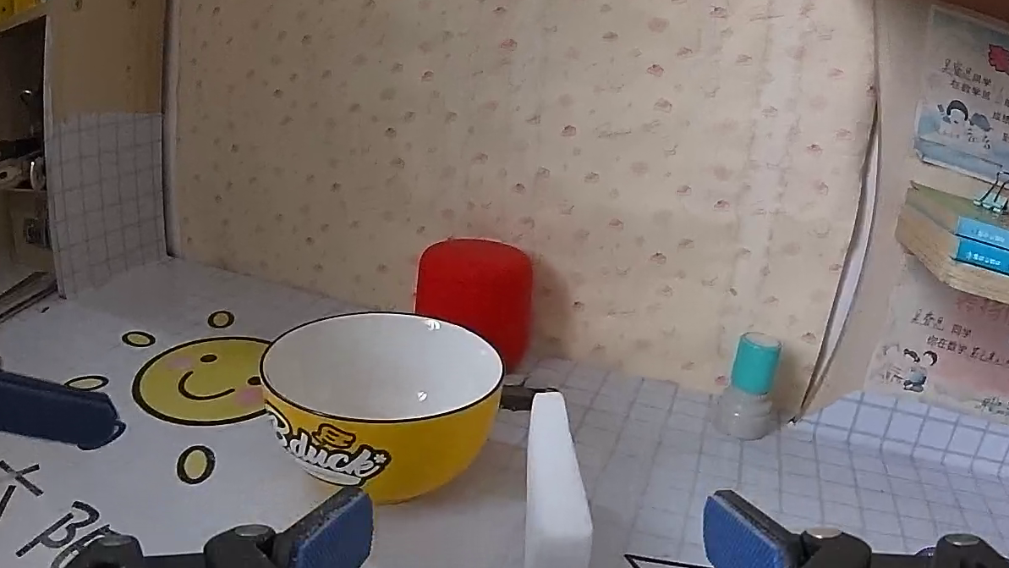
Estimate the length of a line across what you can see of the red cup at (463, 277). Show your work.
Real size ≈ 8.6 cm
Edges: (423, 252), (532, 321)
Size in the image = √((532 - 423)² + (321 - 252)²) = 129 px
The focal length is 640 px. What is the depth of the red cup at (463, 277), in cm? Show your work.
Depth = focal length × real size / size in the image = 640 × 8.6 / 129 = 42.7 cm
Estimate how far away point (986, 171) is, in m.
0.300
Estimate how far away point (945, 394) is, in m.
0.360
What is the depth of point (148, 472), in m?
0.282
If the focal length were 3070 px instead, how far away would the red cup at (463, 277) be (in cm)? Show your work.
Depth = focal length × real size / size in the image = 3070 × 8.6 / 129 = 204.7 cm
